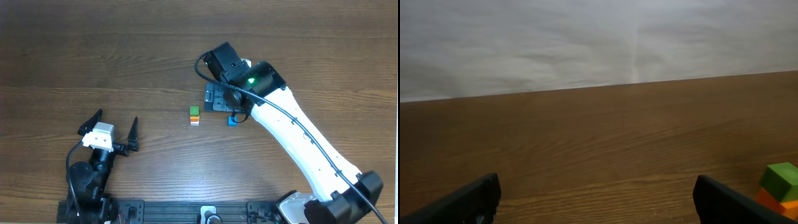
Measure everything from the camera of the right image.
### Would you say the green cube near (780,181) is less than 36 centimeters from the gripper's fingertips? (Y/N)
Y

